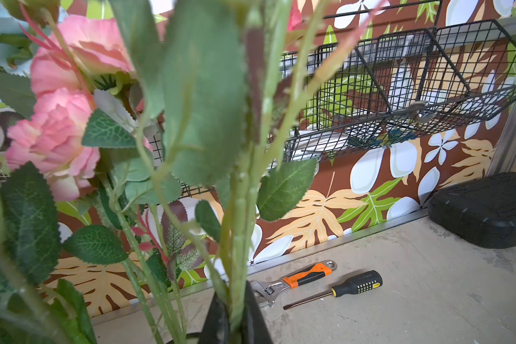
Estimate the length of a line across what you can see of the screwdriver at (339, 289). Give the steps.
True size ≈ 19.0 cm
Endpoints: (283, 307), (381, 276)
Size in pixels = sqrt((381 - 283)^2 + (307 - 276)^2) = 103 px
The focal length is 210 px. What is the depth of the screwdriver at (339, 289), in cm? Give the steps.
Depth = focal length * true size / size in pixels = 210 * 19.0 / 103 = 38.7 cm
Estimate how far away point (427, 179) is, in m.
0.544
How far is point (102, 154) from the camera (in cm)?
12.1
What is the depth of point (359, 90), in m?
0.396
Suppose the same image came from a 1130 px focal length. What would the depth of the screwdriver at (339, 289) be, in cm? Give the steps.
Depth = focal length * true size / size in pixels = 1130 * 19.0 / 103 = 208.4 cm
